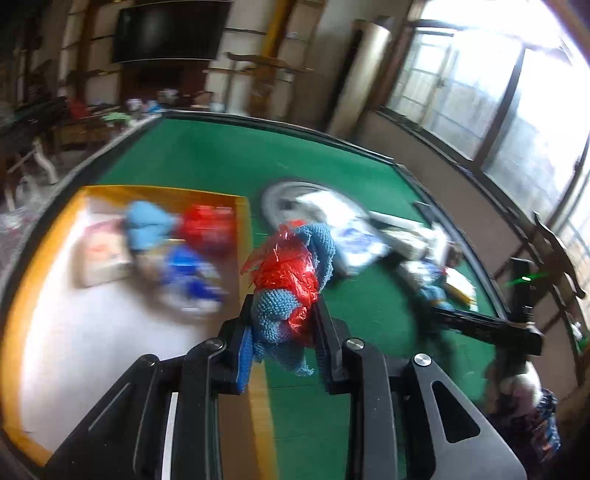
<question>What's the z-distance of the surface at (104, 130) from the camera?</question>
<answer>About 111.9 centimeters from the camera.</answer>
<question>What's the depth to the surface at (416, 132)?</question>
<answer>I'd estimate 140.7 centimeters.</answer>
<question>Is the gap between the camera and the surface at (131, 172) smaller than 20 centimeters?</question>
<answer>no</answer>
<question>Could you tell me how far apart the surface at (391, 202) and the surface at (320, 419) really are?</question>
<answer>Close to 49.5 centimeters.</answer>
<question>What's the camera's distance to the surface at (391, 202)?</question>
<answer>Roughly 51.0 centimeters.</answer>
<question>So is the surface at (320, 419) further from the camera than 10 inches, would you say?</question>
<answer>no</answer>
